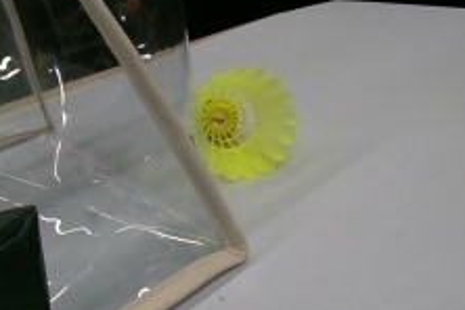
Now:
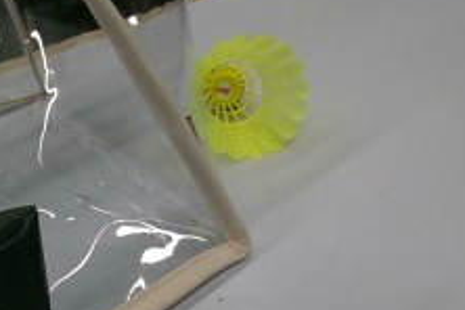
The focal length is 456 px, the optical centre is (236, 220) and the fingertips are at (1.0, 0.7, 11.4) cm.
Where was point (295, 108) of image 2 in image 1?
[285, 133]
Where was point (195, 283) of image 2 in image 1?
[198, 284]
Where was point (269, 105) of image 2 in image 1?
[260, 132]
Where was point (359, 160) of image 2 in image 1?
[346, 177]
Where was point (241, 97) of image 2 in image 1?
[235, 126]
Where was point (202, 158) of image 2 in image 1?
[202, 169]
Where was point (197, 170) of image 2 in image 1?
[199, 181]
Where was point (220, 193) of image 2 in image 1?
[220, 203]
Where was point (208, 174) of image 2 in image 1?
[208, 185]
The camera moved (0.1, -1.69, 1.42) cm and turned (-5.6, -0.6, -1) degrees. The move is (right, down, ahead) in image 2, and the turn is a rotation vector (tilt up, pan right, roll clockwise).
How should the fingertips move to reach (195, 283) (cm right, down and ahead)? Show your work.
Match in image 1: (198, 284)
Lens distortion: small
With the camera's turn undone = (198, 284) rotated by (5.6, 0.6, 1) degrees = (202, 238)
Parallax in y = 238 - 283 = -45 px
Pixels from centre = 238 - 220 = 18 px
Depth = (focal length · move down - pixels from centre · move ahead) / parallax = (456 · (-1.69) - 18 · 1.42) / (-45) = (-770.64 - 25.56) / (-45) = -796.2 / (-45) = 17.7 cm
Right of the camera = (x - centre x) · depth / focal length = (195 - 236) · 17.7 / 456 = -1.6 cm
Down from the camera = (y - centre y) · depth / focal length = (283 - 220) · 17.7 / 456 = 2.4 cm
From the fingertips = (right, down, depth) - fingertips = (-1.6, 2.4, 17.7) - (1.0, 0.7, 11.4) = (-2.6, 1.7, 6.3) cm
Would the fingertips close on that exact spot? no
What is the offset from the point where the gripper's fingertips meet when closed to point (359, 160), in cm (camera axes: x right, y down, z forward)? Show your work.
Match in image 1: (346, 177)
Lens distortion: small
With the camera's turn undone = (346, 177) rotated by (5.6, 0.6, 1) degrees = (354, 133)
Parallax in y = 133 - 160 = -27 px
Pixels from centre = 133 - 220 = -87 px
Depth = (focal length · move down - pixels from centre · move ahead) / parallax = (456 · (-1.69) - (-87) · 1.42) / (-27) = (-770.64 - (-123.54)) / (-27) = -647.1 / (-27) = 24.0 cm
Right of the camera = (x - centre x) · depth / focal length = (359 - 236) · 24.0 / 456 = 6.5 cm
Down from the camera = (y - centre y) · depth / focal length = (160 - 220) · 24.0 / 456 = -3.2 cm
From the fingertips = (right, down, depth) - fingertips = (6.5, -3.2, 24.0) - (1.0, 0.7, 11.4) = (5.5, -3.9, 12.6) cm
Would the fingertips close on that exact spot? no
